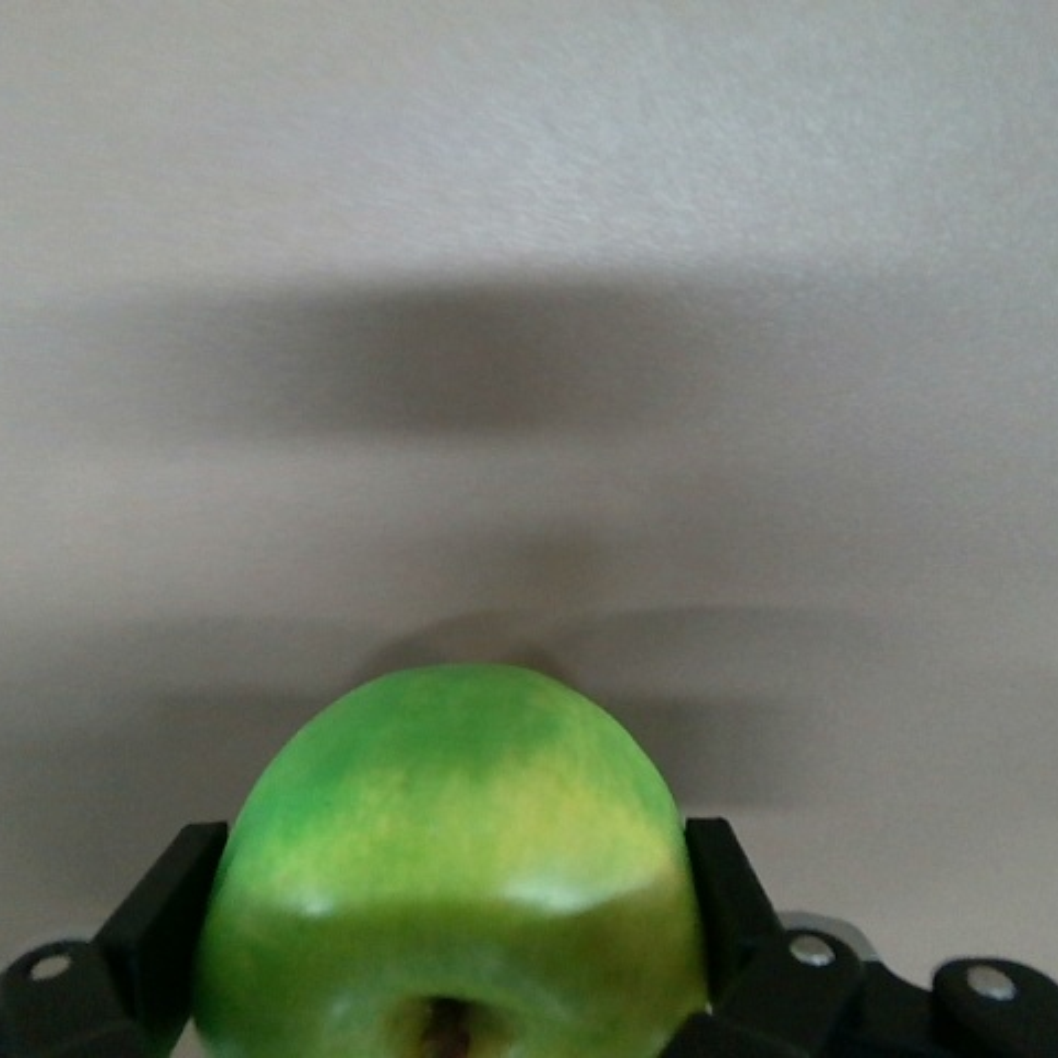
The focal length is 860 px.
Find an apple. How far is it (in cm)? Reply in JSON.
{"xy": [452, 880], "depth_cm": 11.3}
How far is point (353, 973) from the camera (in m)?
0.112
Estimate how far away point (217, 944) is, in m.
0.121
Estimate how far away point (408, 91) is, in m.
0.159
